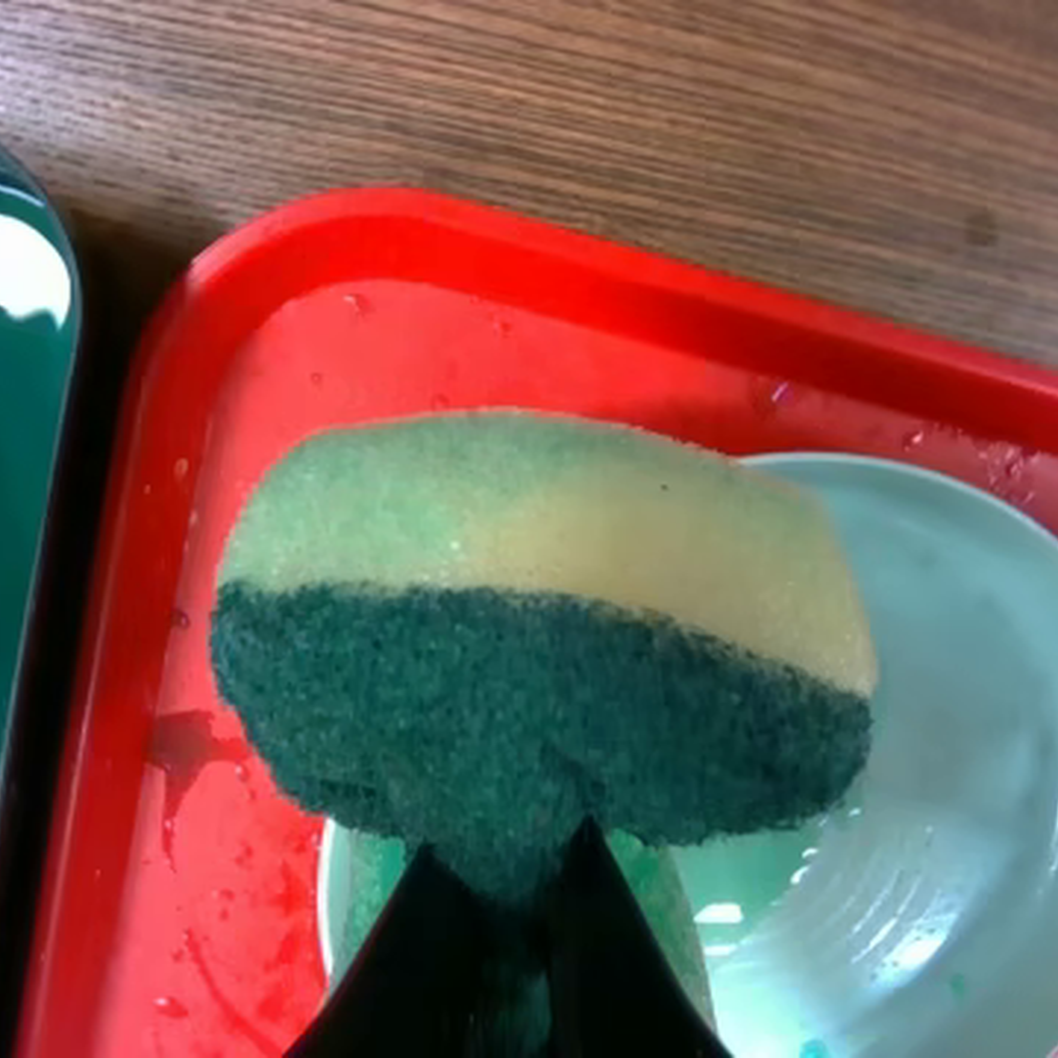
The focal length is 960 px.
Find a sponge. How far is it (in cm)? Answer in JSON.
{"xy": [539, 636], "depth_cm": 7.8}
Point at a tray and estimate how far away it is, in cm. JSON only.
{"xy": [389, 304], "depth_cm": 18.2}
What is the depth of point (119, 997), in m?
0.215
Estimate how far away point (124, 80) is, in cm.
17.0
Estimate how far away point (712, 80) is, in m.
0.182
